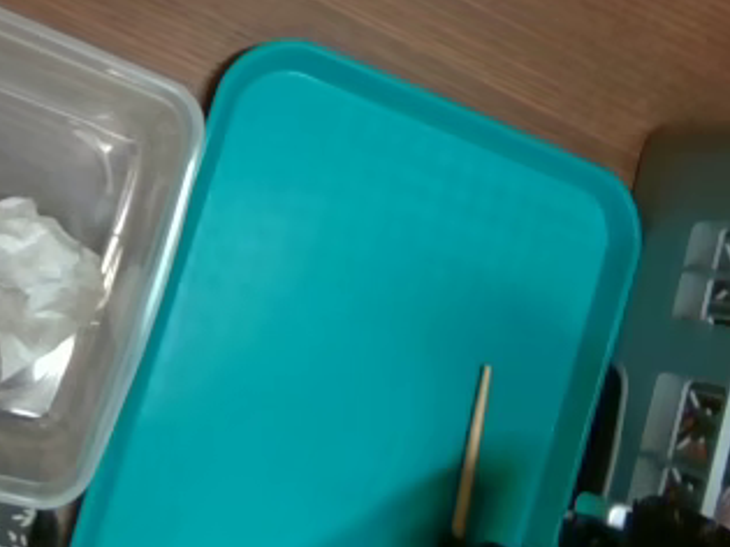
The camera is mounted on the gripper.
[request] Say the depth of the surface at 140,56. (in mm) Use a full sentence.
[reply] In this image, the depth of the surface at 140,56 is roughly 400 mm.
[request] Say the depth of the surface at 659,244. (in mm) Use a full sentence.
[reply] In this image, the depth of the surface at 659,244 is roughly 517 mm.
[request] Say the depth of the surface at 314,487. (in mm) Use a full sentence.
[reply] In this image, the depth of the surface at 314,487 is roughly 453 mm.
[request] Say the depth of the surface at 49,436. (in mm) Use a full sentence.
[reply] In this image, the depth of the surface at 49,436 is roughly 384 mm.
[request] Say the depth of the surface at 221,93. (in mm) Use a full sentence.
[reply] In this image, the depth of the surface at 221,93 is roughly 408 mm.
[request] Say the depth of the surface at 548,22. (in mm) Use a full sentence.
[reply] In this image, the depth of the surface at 548,22 is roughly 512 mm.
